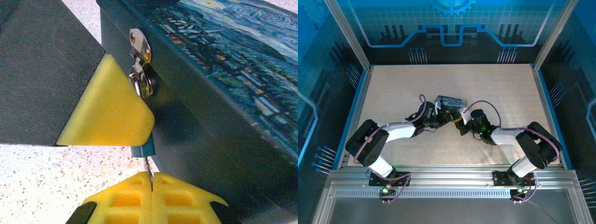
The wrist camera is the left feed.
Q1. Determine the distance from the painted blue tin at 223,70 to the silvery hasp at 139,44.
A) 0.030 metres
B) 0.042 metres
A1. B) 0.042 metres

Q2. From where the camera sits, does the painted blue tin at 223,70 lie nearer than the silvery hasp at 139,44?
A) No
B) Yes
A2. B) Yes

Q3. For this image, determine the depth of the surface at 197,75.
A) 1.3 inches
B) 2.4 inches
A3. B) 2.4 inches

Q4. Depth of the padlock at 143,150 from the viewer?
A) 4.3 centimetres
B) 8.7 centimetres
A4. B) 8.7 centimetres

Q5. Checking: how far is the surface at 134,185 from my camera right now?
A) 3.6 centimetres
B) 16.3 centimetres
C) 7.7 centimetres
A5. C) 7.7 centimetres

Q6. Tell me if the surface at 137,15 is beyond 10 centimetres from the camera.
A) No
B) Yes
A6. A) No

